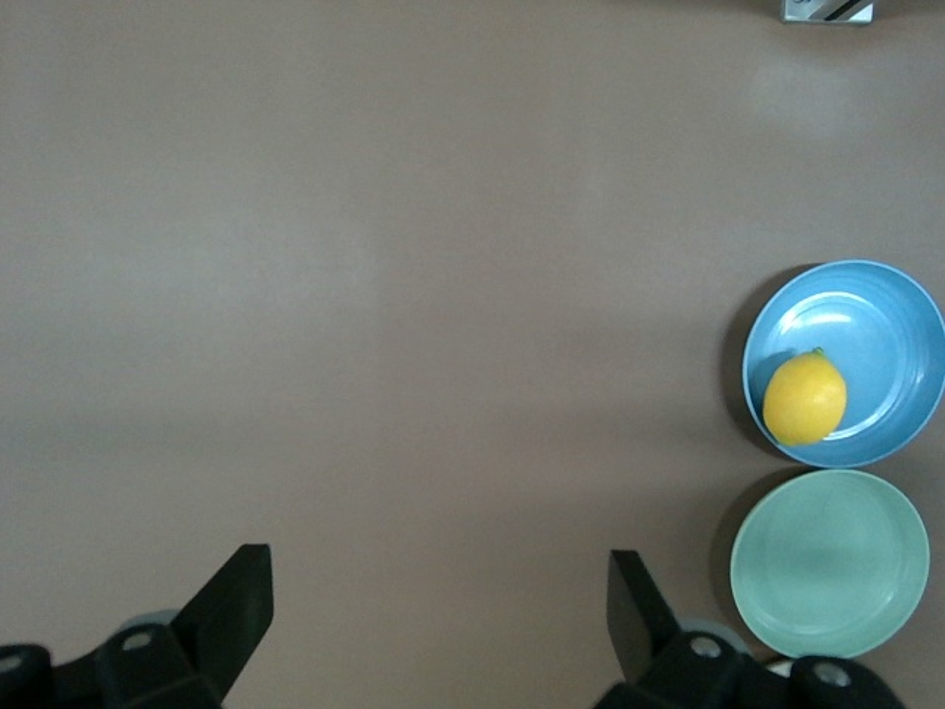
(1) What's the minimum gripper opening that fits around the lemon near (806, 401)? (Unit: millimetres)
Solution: 78 mm
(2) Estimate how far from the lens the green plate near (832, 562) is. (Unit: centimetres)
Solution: 57.1 cm
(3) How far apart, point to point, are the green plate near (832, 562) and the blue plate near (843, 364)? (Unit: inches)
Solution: 7.9 in
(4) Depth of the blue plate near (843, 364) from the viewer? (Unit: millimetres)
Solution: 553 mm
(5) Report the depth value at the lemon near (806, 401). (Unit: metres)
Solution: 0.499 m
